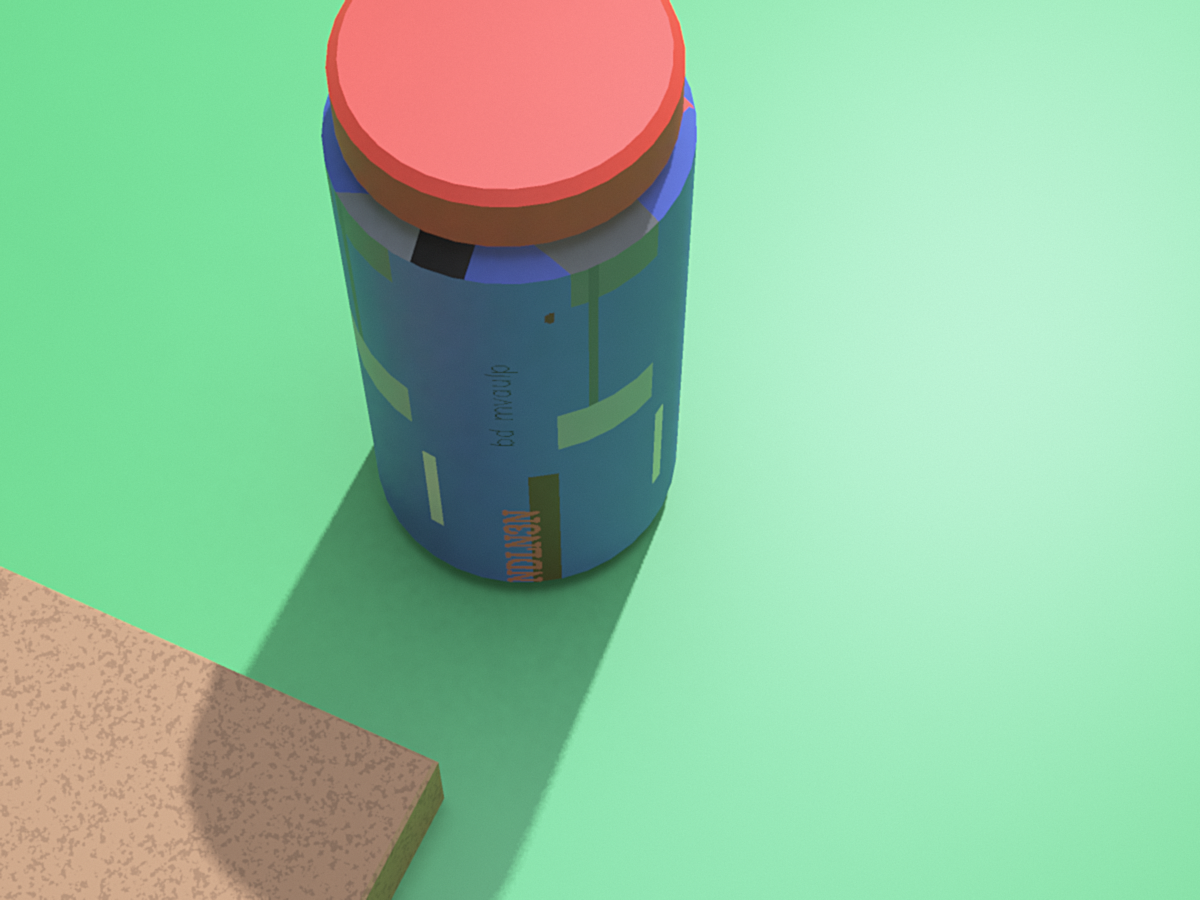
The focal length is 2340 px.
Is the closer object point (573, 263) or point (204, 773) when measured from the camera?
point (573, 263)

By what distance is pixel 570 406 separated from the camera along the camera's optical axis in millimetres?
411

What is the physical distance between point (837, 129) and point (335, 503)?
14.5 centimetres

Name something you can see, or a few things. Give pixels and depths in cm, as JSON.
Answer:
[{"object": "jar", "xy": [515, 266], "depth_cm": 37.2}]

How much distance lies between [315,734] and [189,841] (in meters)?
0.030

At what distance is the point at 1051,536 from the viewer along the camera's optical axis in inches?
19.02

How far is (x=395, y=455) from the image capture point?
448 mm

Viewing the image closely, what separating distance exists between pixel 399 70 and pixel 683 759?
0.159 metres

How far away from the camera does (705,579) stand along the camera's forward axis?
47.8 centimetres

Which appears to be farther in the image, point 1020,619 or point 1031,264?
point 1031,264

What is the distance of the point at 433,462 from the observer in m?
0.436

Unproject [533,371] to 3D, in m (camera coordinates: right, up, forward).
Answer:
(-0.011, 0.013, 0.398)

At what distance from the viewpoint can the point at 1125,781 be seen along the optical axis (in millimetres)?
458

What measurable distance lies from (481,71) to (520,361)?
2.05 inches

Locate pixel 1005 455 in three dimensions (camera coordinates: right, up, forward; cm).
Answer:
(8.5, -0.1, 49.2)

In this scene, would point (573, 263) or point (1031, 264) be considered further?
point (1031, 264)

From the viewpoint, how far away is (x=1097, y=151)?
0.529 m

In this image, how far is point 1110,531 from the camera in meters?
0.484
